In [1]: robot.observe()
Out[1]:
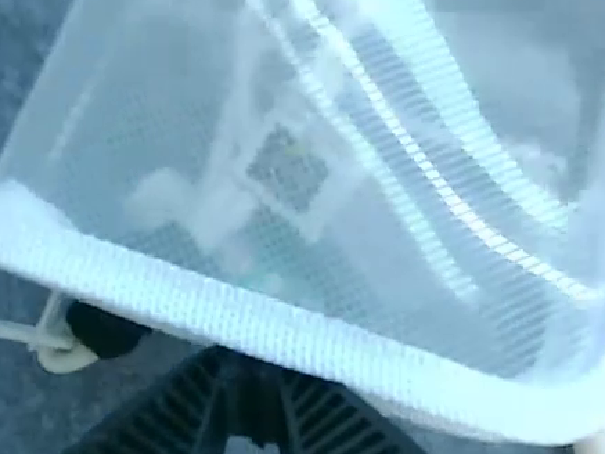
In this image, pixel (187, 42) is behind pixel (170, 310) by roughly 5 cm.
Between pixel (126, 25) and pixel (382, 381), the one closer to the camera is pixel (382, 381).
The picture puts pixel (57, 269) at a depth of 11 cm.
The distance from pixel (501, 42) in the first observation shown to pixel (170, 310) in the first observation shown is 12 cm.
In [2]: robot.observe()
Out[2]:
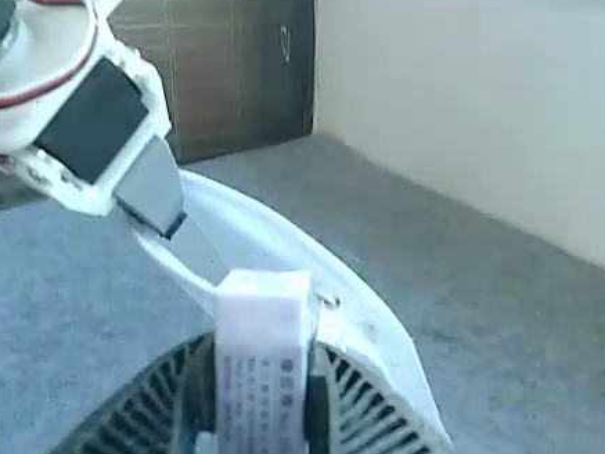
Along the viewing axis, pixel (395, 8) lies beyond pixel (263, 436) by 56 cm.
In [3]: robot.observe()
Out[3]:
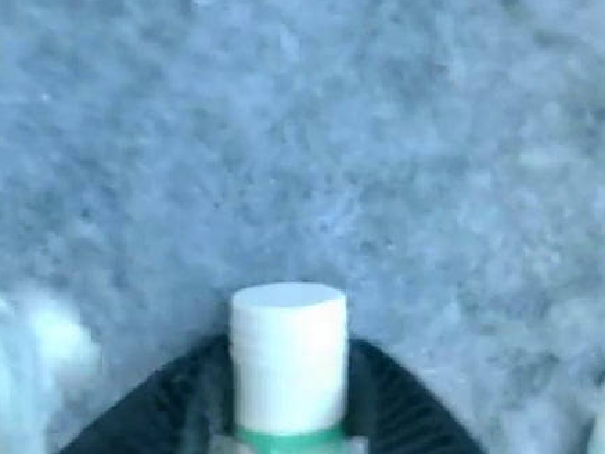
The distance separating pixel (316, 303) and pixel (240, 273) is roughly 2 cm.
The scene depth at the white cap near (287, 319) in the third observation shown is 10 cm.
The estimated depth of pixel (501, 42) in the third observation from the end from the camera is 17 cm.
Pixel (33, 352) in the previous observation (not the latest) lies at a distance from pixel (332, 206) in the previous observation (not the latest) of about 33 cm.
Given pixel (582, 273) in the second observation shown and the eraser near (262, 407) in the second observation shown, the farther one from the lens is pixel (582, 273) in the second observation shown.
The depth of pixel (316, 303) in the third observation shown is 10 cm.
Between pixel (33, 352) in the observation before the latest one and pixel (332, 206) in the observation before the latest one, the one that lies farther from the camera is pixel (332, 206) in the observation before the latest one.
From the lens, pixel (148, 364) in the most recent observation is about 12 cm away.
